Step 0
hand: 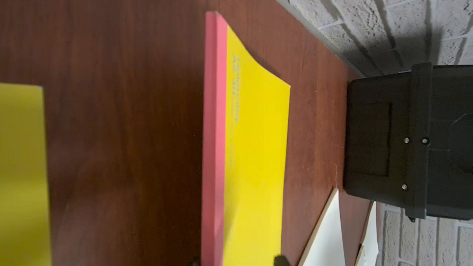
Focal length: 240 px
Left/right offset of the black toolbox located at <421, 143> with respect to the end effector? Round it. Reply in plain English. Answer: It comes to 0.25 m right.
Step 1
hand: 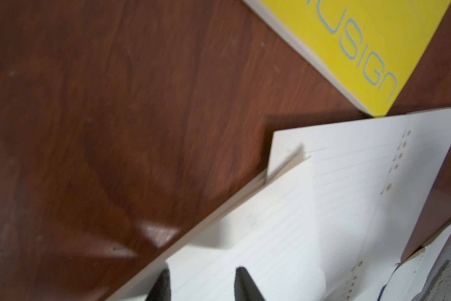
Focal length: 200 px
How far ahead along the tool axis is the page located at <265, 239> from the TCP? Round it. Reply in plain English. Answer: 0.03 m along the approach axis.
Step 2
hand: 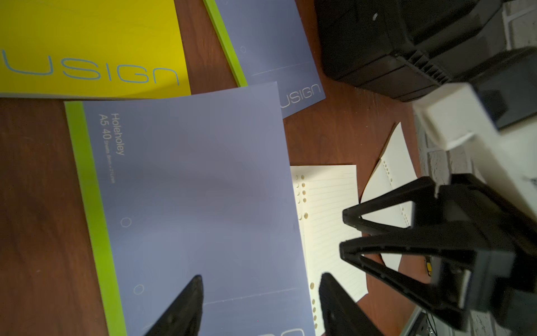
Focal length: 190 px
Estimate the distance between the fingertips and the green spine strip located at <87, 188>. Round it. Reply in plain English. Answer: roughly 0.13 m
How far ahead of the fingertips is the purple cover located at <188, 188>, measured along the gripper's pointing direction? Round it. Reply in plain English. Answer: Something like 0.08 m.
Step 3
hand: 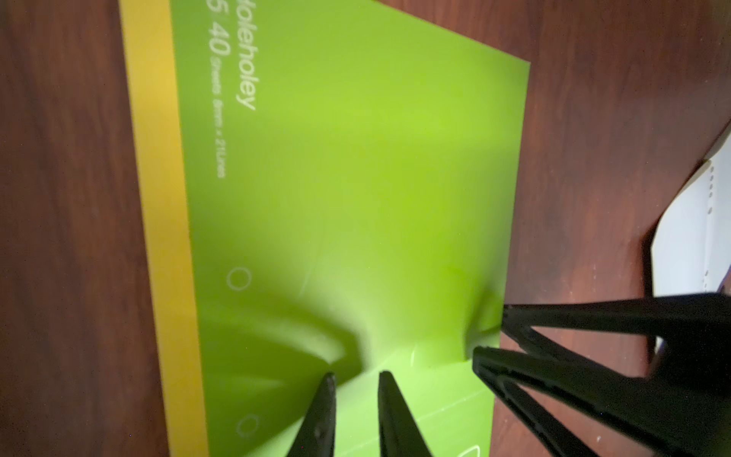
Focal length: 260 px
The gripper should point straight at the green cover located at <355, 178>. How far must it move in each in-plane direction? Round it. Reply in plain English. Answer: Shift it 0.00 m left and 0.06 m up.
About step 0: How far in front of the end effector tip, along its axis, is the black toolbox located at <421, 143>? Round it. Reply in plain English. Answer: The black toolbox located at <421, 143> is 0.22 m ahead.
